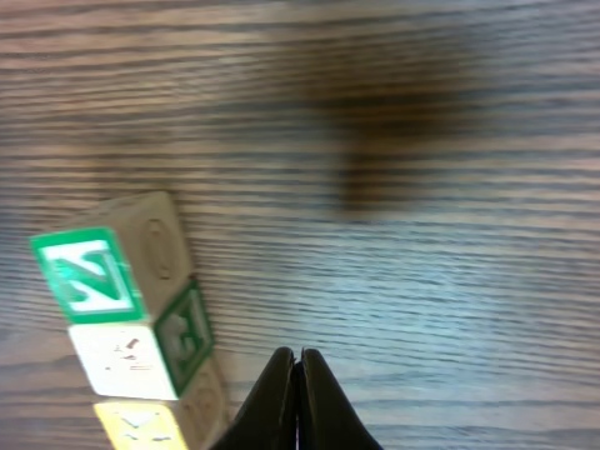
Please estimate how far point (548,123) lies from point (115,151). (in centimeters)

13 centimeters

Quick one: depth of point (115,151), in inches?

5 inches

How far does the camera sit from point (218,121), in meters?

0.12 meters

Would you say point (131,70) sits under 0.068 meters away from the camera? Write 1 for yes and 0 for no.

0

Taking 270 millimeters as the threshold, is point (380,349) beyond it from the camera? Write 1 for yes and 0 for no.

0

